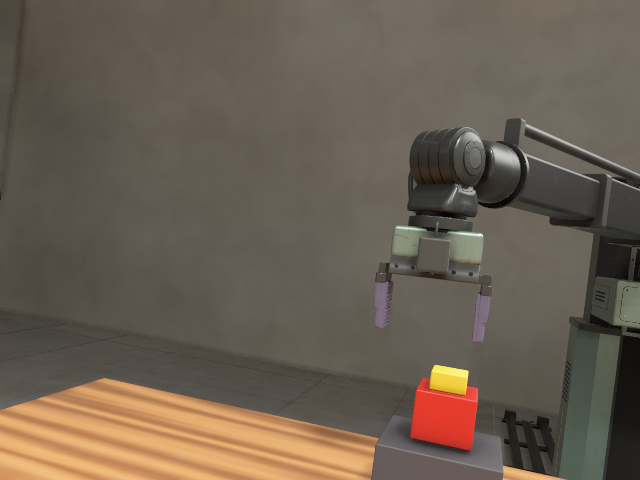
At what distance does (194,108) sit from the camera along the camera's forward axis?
187.97 inches

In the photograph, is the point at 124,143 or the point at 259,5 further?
the point at 124,143

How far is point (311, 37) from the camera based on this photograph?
4.513m

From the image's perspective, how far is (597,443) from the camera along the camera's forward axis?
4.340 ft

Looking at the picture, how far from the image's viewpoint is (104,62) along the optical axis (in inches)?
198.15

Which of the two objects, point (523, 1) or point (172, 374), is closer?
point (172, 374)

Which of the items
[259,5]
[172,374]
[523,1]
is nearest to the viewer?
[172,374]

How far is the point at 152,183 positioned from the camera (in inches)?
191.31

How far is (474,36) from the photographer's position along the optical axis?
4.168 metres

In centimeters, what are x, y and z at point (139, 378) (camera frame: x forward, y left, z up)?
(361.3, 113.7, -87.2)

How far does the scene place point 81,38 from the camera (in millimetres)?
5108

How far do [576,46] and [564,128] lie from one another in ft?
1.882

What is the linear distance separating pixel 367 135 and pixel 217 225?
4.630ft

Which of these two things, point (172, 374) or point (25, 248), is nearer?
point (172, 374)

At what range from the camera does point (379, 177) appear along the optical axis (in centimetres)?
432.5

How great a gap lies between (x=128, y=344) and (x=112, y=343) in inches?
4.71

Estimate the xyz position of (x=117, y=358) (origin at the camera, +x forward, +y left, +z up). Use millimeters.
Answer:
(4045, 1428, -835)

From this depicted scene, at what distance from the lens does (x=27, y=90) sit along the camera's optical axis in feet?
17.229

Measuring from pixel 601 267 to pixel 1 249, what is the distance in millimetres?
5306

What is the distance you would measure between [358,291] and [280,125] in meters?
1.450

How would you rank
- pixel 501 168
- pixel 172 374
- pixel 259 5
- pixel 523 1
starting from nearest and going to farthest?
pixel 501 168
pixel 172 374
pixel 523 1
pixel 259 5

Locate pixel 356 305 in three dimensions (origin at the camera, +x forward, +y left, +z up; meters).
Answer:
(4.340, -0.276, -0.495)

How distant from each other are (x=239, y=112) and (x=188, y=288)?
150.1 centimetres
